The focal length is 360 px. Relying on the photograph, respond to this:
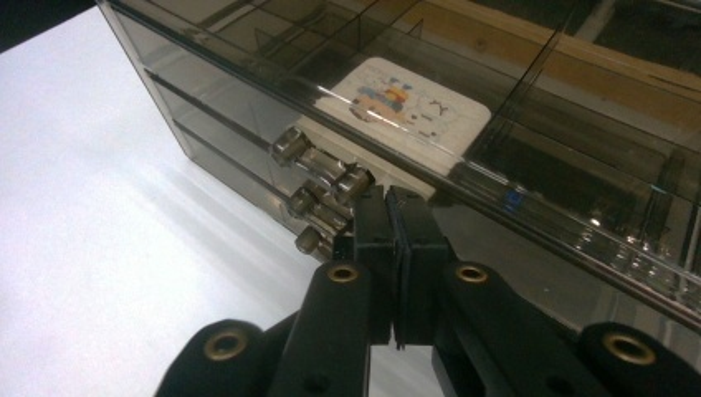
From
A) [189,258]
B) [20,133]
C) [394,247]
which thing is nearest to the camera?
[394,247]

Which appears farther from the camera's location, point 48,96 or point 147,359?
point 48,96

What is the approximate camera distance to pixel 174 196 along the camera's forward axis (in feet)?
0.688

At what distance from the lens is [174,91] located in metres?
0.162

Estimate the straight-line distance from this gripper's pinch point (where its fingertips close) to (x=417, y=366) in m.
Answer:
0.087

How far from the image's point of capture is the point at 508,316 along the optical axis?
0.191 ft

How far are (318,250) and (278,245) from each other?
0.032 m

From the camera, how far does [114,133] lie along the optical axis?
0.237m

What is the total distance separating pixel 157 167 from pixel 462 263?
0.682ft

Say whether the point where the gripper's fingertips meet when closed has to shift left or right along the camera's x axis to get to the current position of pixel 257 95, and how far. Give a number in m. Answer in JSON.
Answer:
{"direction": "left", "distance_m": 0.037}

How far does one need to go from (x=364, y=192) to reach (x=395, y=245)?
0.91 inches

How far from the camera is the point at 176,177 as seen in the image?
21.7 centimetres

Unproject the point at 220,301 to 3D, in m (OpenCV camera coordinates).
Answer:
(-0.064, 0.051, 0.176)

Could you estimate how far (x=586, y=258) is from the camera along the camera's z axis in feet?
0.225

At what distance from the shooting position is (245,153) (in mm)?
160

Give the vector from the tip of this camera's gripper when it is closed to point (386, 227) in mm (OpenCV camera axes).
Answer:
(-1, 0, -32)

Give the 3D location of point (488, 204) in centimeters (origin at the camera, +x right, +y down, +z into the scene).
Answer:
(3.4, 0.2, 8.9)

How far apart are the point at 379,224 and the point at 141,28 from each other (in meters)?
0.124

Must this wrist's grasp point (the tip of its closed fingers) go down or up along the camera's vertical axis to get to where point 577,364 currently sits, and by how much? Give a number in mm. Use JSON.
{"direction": "down", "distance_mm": 16}

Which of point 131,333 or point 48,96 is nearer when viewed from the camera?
point 131,333

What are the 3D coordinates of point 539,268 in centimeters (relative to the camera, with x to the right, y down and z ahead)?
(4.1, 1.5, 7.8)

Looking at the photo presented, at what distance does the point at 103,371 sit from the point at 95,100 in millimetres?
189

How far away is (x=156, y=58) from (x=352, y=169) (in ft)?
0.366

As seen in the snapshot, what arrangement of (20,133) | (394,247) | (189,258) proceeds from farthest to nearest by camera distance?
(20,133), (189,258), (394,247)

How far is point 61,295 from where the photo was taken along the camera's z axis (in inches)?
7.03

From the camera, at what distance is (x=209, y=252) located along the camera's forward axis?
190 millimetres

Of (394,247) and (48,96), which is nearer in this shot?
(394,247)
